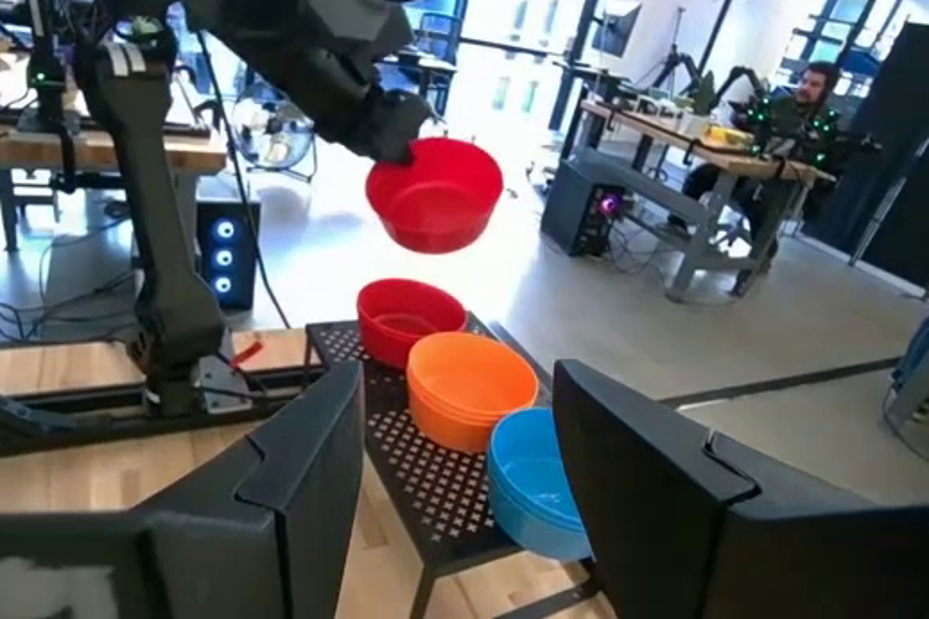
> Which vertical direction in the frame gets the blue bowl seen at (524, 460) over to the red mini bowl seen at (433, 196)?
up
> Is the red mini bowl seen at (433, 196) thinner than 25 centimetres in width? Return a boolean.
true
